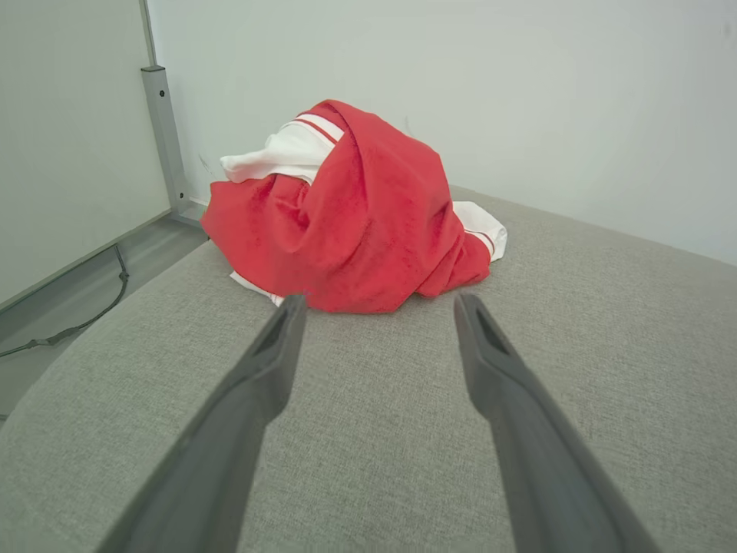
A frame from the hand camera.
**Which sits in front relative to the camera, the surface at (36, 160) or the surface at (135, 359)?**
The surface at (135, 359) is closer.

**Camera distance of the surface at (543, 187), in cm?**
60.7 cm, roughly.

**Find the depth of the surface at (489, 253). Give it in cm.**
I'd estimate 30.9 cm.

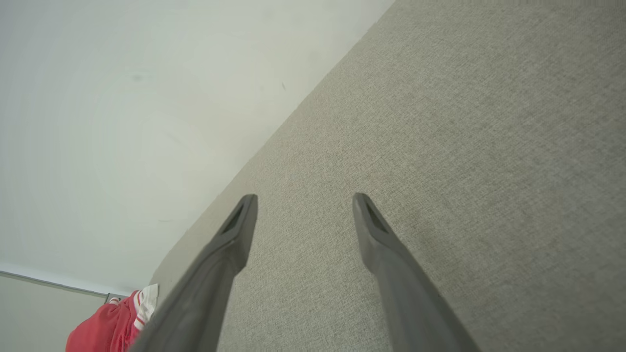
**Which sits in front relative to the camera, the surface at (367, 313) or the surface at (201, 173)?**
The surface at (367, 313) is closer.

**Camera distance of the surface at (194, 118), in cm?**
54.9 cm, roughly.

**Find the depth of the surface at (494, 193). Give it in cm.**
I'd estimate 12.8 cm.

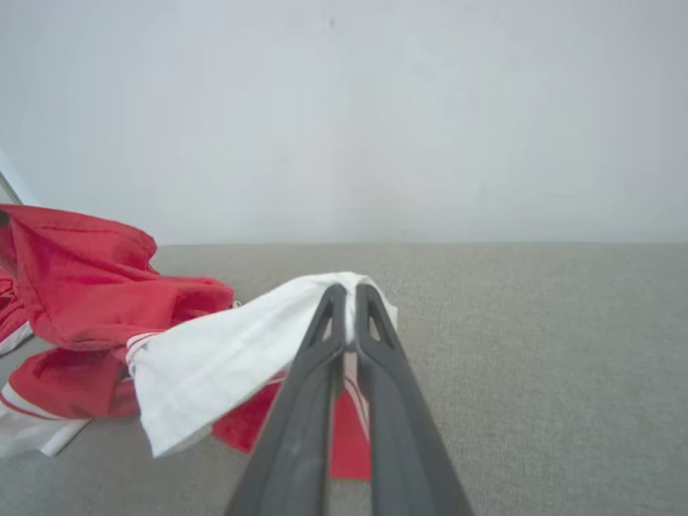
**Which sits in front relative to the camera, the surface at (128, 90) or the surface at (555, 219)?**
The surface at (555, 219) is closer.

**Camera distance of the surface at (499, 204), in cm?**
49.3 cm, roughly.

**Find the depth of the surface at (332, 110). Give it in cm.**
I'd estimate 50.4 cm.

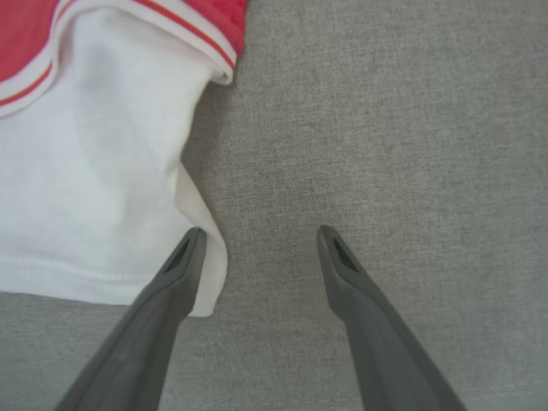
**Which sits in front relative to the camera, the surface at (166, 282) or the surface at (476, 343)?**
The surface at (166, 282) is closer.

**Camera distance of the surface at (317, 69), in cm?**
11.2 cm, roughly.

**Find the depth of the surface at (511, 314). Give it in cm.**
I'd estimate 10.5 cm.

